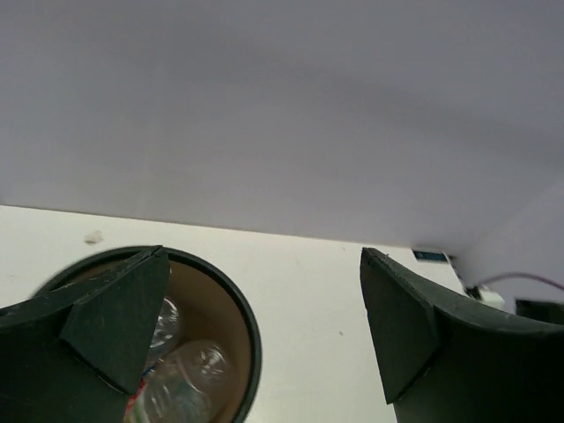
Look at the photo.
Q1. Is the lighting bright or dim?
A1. The lighting is fairly dim, with soft shadows.

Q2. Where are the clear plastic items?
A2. They are inside the dark round container.

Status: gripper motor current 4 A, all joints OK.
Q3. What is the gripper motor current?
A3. The gripper motor current is 4 A.

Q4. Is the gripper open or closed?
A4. The gripper is open, with a wide gap between its fingers.

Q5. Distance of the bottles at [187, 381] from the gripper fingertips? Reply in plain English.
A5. Measured at the fingertips, my distance to the bottles at [187, 381] is 0.226 m.

